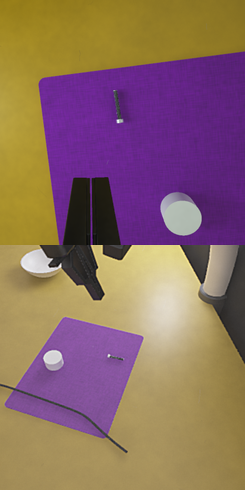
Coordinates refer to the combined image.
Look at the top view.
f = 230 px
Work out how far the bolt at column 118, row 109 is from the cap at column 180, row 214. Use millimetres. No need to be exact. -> ~143 millimetres
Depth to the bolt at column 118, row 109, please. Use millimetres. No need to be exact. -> ~281 millimetres
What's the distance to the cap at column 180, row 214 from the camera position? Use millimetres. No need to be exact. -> ~275 millimetres
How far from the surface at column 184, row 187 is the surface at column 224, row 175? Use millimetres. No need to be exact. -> ~49 millimetres
